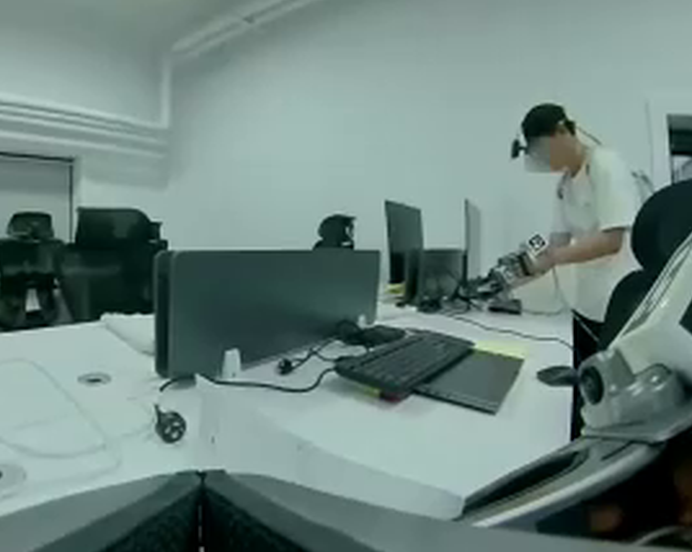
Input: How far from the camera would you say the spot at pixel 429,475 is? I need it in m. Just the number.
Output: 0.48
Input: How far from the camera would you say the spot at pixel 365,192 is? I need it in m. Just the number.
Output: 2.80
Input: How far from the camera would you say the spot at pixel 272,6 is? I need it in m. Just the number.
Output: 2.74
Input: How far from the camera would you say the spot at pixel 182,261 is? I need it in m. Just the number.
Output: 0.61
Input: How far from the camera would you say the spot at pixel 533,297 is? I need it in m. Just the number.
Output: 2.19
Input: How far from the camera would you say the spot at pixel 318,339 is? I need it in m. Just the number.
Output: 1.01
